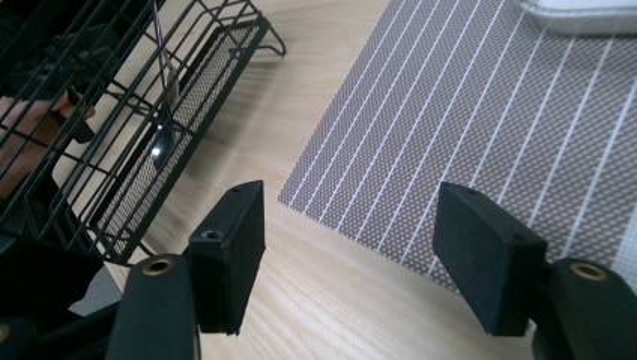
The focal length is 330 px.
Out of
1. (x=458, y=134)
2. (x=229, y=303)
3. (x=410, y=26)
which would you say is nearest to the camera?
(x=229, y=303)

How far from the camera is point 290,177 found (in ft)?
0.661

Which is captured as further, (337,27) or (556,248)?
(337,27)

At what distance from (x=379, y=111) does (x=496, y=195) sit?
79mm

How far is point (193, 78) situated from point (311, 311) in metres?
0.208

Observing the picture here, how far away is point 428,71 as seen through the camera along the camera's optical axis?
176mm

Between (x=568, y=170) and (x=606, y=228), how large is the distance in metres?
0.024

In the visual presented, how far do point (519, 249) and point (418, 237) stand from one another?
77 millimetres

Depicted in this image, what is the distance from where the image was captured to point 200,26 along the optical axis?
41.1 cm

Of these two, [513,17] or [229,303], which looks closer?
[229,303]

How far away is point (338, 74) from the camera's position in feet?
0.716

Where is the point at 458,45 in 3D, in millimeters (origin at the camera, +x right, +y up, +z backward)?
(75, 72, -172)

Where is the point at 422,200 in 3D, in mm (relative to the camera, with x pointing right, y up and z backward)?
(48, -9, -147)

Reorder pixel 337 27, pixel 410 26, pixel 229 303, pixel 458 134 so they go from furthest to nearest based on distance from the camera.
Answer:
pixel 337 27 → pixel 410 26 → pixel 458 134 → pixel 229 303

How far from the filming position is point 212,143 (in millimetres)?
272

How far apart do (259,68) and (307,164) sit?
128 millimetres

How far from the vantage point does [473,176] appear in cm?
13.9

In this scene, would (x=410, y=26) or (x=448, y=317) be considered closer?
(x=448, y=317)

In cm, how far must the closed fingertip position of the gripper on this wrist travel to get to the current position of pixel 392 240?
4.7

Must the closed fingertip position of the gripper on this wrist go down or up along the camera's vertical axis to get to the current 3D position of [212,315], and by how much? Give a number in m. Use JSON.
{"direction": "down", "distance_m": 0.022}

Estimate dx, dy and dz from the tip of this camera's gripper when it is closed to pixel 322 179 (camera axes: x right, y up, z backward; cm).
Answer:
(-0.6, 0.9, -7.4)

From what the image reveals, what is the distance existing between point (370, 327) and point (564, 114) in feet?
0.383

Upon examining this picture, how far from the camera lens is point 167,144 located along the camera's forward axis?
237mm

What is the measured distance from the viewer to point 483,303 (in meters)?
0.075

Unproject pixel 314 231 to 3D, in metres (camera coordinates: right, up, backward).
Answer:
(-0.001, -0.027, -0.174)

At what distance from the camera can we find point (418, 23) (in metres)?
0.196

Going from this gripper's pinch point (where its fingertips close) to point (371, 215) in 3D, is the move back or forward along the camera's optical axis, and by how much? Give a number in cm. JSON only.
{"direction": "forward", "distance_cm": 4.6}
